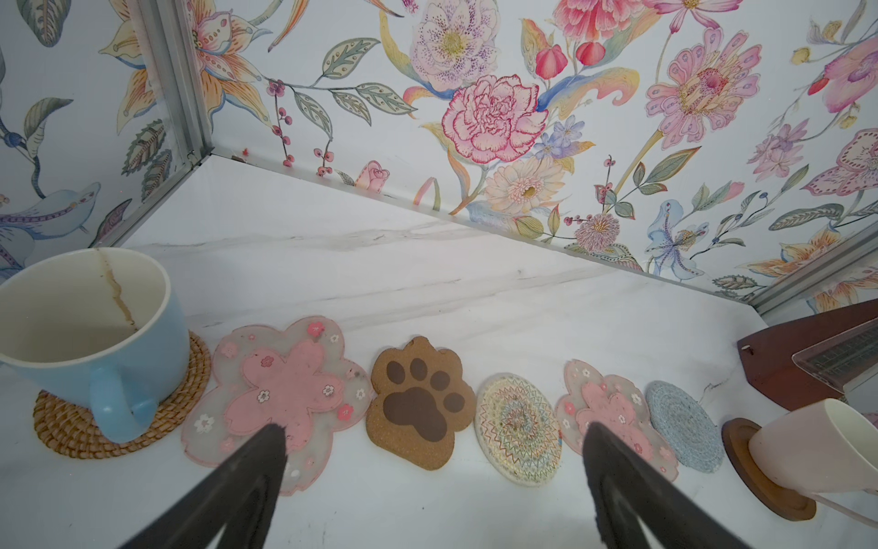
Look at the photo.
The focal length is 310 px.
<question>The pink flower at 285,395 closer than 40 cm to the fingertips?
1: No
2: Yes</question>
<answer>2</answer>
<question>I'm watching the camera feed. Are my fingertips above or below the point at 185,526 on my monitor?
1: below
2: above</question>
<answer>2</answer>
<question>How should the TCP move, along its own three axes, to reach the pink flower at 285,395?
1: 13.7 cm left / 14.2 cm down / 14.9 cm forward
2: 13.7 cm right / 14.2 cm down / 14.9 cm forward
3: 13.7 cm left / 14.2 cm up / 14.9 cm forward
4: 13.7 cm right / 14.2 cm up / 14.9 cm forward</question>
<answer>1</answer>
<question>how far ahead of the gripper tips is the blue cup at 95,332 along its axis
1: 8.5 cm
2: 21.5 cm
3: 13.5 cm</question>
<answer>3</answer>
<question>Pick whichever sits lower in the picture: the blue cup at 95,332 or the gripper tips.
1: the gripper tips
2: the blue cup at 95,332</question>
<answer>1</answer>
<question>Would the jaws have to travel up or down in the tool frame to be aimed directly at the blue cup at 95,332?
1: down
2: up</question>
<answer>1</answer>
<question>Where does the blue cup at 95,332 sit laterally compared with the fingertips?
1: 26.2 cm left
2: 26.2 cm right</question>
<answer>1</answer>
